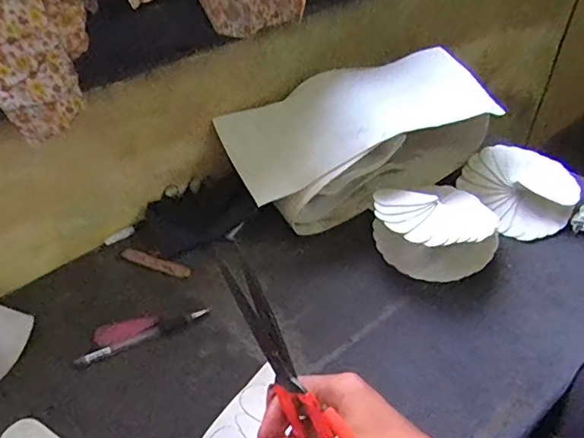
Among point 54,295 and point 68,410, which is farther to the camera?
point 54,295

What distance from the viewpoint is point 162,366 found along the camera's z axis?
48.3cm

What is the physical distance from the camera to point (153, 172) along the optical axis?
2.003ft

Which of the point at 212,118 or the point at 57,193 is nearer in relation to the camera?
the point at 57,193

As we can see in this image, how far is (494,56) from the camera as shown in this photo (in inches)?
46.09

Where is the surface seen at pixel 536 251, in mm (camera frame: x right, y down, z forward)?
(284, 38, 583)

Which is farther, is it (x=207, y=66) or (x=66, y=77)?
(x=207, y=66)

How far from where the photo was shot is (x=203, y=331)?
1.668ft

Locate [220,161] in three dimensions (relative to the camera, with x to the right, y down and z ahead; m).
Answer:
(-0.094, -0.075, 0.654)

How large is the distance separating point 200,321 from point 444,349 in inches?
9.68

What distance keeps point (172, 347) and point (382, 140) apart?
31.3cm

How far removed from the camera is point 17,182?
49.4cm

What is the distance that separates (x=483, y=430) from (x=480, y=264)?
7.28 inches

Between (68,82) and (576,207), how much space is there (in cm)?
56.9

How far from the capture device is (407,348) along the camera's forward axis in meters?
0.492

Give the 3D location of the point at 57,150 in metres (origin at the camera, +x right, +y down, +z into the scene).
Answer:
(-0.240, -0.070, 0.514)

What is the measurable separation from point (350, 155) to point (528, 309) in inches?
9.89

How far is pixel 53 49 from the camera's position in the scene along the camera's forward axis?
1.404 feet

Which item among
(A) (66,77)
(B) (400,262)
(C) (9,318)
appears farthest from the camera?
(B) (400,262)

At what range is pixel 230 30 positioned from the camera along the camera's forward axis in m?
0.568

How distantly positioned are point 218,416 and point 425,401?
0.614 ft

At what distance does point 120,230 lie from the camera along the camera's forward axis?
1.996 ft

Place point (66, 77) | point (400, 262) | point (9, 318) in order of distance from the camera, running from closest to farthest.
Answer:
point (66, 77) < point (9, 318) < point (400, 262)
